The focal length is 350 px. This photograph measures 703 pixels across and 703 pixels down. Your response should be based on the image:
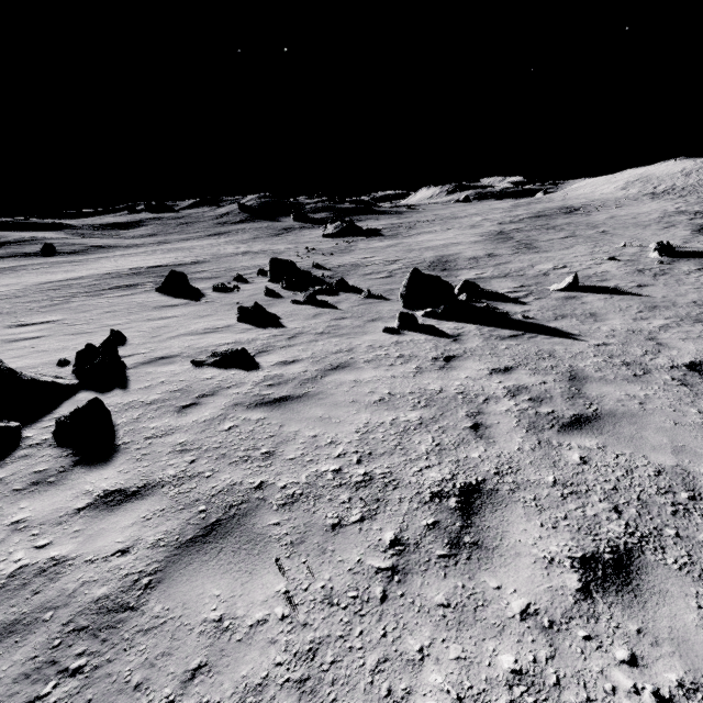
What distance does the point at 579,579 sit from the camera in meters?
2.41

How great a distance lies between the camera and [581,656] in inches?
77.6

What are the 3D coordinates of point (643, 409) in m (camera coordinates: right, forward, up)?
(3.95, 4.76, -0.78)

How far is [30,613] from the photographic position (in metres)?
2.29

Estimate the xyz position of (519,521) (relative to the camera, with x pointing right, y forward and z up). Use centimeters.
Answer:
(140, 293, -141)

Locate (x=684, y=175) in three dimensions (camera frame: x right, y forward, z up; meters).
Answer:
(58.45, 61.62, 30.91)

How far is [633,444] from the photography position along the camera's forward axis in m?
3.96

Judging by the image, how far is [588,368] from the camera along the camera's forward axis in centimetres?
630

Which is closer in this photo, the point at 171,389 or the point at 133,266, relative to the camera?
the point at 171,389

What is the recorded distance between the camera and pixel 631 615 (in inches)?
85.7

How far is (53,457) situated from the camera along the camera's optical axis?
404 centimetres

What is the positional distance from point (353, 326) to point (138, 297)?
13233 mm

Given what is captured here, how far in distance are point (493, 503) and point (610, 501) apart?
3.37 ft

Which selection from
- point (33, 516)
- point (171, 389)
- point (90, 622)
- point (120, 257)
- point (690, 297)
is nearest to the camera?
point (90, 622)

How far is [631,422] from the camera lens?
4.43 meters

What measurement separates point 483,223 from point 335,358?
4573 cm

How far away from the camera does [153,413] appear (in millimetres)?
5082

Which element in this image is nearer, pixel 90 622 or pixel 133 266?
pixel 90 622

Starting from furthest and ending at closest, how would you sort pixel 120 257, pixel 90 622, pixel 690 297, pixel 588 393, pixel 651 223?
pixel 120 257, pixel 651 223, pixel 690 297, pixel 588 393, pixel 90 622

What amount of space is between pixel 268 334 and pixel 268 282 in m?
10.6

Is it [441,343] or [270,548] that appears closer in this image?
[270,548]

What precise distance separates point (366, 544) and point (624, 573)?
181cm

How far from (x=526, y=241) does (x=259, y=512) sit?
3019 centimetres
